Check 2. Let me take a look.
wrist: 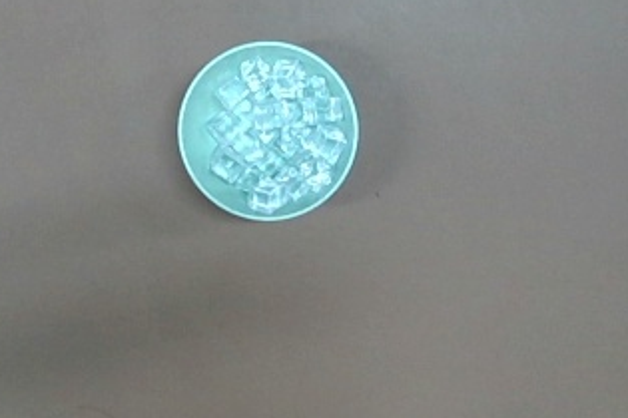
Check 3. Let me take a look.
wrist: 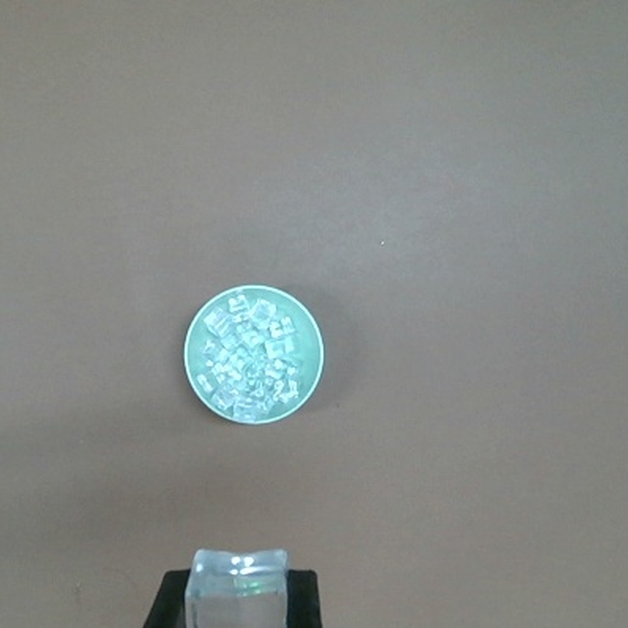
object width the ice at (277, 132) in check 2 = 4 inches.
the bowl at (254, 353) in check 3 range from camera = 24 inches.
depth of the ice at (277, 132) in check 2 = 23 inches.
